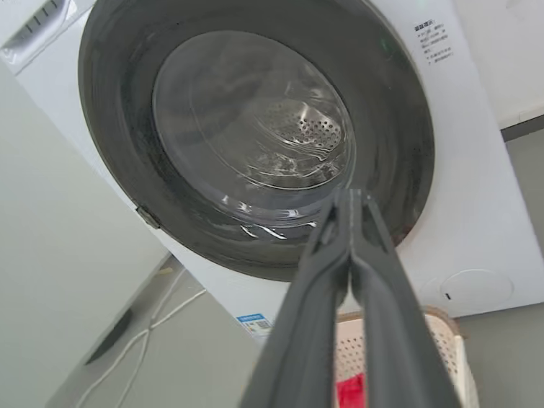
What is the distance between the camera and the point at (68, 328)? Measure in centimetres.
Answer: 125.8 centimetres
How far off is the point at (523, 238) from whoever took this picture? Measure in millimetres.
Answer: 468 millimetres
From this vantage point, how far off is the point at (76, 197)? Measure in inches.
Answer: 53.9 inches
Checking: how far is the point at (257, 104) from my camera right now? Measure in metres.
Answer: 0.519 metres
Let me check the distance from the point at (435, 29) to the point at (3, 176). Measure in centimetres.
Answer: 130.0 centimetres
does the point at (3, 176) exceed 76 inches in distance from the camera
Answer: No
